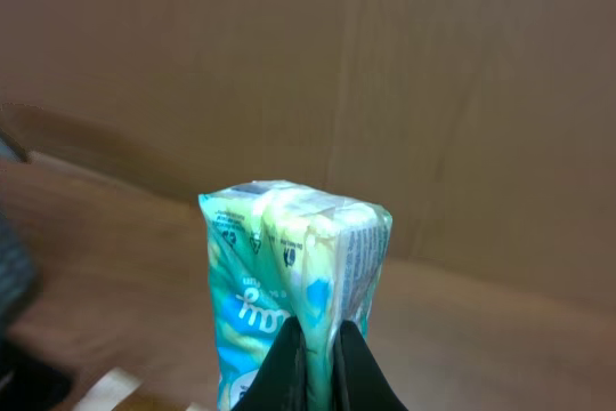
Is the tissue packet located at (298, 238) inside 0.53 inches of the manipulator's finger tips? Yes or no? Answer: no
